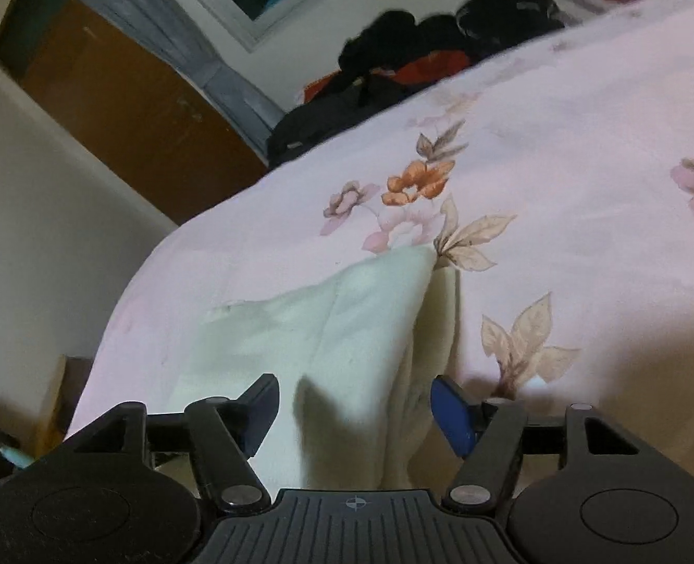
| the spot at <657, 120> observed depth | 17.0 centimetres |
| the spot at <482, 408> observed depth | 9.2 centimetres |
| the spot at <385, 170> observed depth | 31.2 centimetres |
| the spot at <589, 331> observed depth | 14.5 centimetres |
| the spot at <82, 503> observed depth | 4.5 centimetres |
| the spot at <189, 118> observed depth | 182.0 centimetres |
